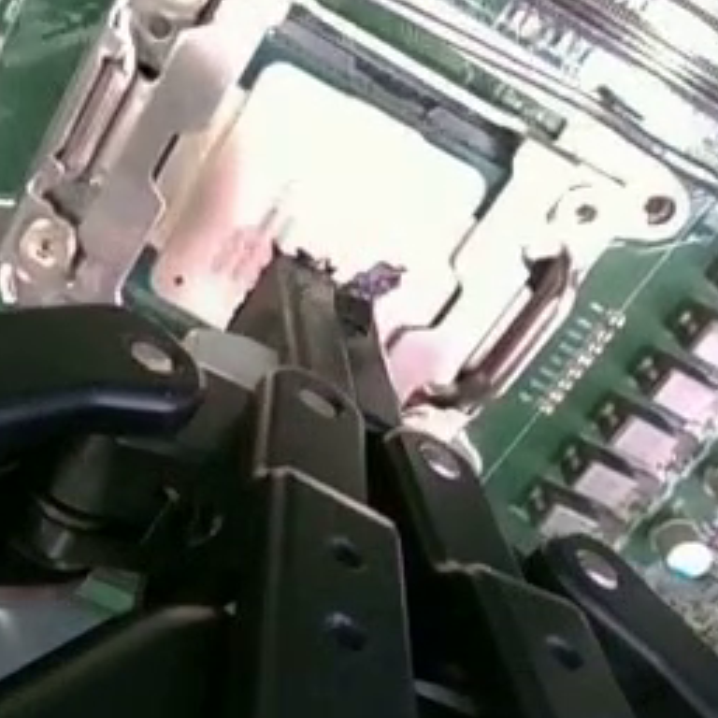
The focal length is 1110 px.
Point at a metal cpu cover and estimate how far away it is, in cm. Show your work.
Location: (200, 152)
Edge pixels: (77, 70), (574, 292)
Size in the image = sqrt((574 - 77)**2 + (292 - 70)**2) = 544 px
Physical size ~ 8.4 cm
Depth = focal length * physical size / size in the image = 1110 * 8.4 / 544 = 17.1 cm
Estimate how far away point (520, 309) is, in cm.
17.9
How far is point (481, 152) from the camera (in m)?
0.167
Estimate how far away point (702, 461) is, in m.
0.198
